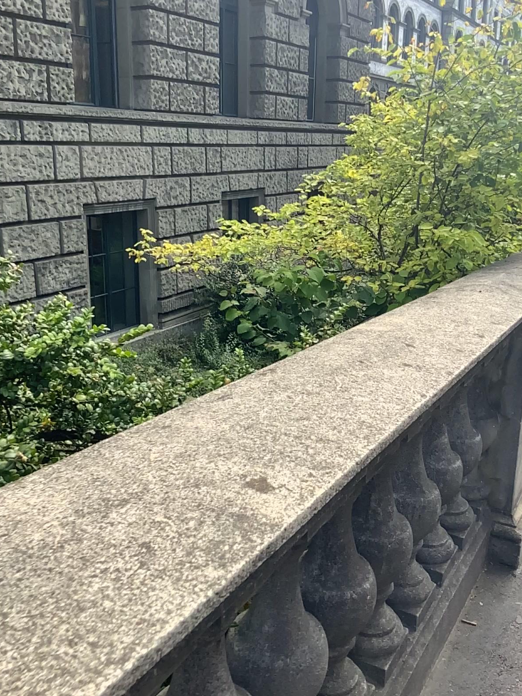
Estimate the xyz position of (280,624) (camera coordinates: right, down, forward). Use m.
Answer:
(0.04, 0.50, 1.31)

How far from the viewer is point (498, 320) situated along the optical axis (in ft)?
6.41

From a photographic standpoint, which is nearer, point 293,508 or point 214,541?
point 214,541

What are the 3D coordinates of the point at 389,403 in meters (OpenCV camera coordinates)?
(0.23, 0.10, 1.25)

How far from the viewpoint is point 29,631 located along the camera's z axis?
0.61 metres

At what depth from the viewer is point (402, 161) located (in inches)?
147

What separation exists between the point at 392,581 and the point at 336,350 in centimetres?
70

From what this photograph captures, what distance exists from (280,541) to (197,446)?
9.4 inches

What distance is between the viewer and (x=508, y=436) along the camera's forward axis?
2.81 metres

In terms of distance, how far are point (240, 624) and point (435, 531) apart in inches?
44.1

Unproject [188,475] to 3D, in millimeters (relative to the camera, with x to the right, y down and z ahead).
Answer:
(-93, 163, 911)

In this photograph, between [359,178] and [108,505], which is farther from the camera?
[359,178]

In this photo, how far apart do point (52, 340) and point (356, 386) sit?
78cm

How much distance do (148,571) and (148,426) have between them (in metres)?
0.40

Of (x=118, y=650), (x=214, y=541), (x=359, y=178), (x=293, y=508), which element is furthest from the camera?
(x=359, y=178)

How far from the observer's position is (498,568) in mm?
2738

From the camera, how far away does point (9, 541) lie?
0.73 meters

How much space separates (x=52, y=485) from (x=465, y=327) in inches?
50.8

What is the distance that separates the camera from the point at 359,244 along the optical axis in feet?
12.4

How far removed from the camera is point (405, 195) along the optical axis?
375 centimetres

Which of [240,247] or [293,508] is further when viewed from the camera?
[240,247]

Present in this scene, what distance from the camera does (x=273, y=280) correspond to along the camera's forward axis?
3.80 m

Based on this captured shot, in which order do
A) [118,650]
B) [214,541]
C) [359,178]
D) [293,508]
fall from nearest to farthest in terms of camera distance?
[118,650] < [214,541] < [293,508] < [359,178]
